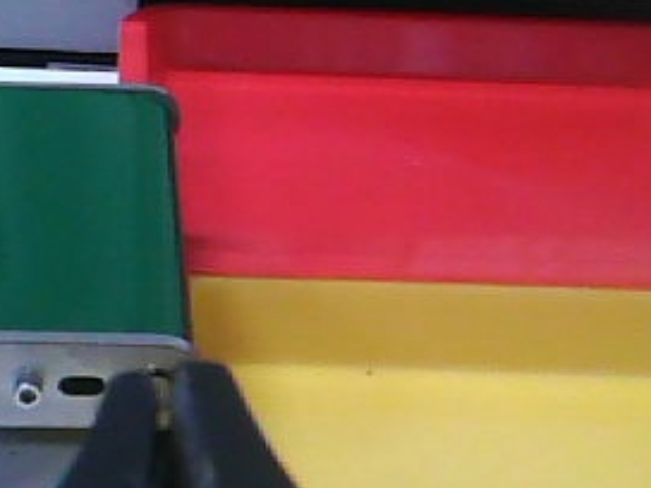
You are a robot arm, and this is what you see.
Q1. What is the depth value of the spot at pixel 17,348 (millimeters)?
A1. 298 millimeters.

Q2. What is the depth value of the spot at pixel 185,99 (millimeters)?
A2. 585 millimeters.

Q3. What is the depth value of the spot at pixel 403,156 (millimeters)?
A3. 559 millimeters.

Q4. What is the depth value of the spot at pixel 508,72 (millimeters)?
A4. 637 millimeters.

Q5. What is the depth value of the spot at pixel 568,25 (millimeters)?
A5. 628 millimeters.

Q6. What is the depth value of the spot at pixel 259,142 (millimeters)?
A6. 555 millimeters.

